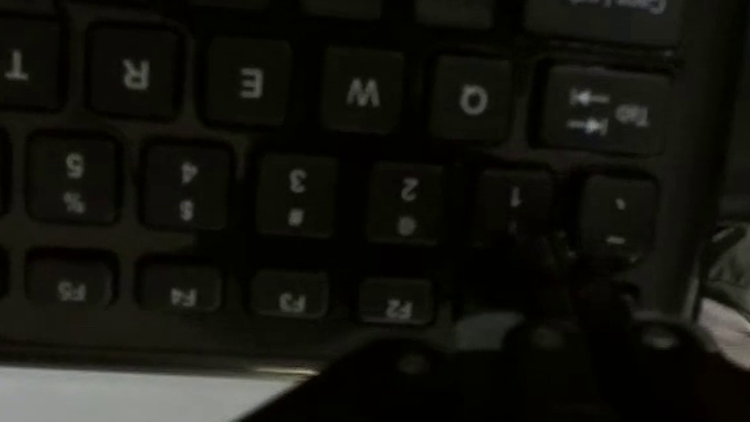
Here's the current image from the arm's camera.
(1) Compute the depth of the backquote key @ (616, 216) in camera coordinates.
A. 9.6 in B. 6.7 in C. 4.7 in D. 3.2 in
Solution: B
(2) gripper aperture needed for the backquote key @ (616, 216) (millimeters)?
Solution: 14 mm.
